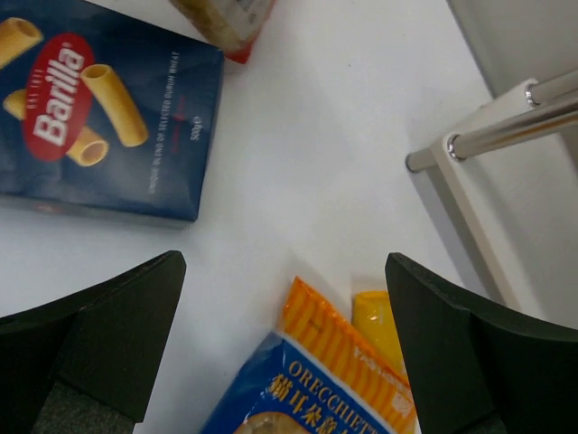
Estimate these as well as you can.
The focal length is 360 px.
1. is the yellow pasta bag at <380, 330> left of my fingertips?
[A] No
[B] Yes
[A]
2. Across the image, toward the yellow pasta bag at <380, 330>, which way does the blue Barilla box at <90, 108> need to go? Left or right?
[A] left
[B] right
[B]
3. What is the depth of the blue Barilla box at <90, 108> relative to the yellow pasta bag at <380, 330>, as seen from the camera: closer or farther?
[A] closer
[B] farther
[A]
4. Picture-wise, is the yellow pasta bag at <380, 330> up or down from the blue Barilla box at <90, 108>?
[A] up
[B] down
[B]
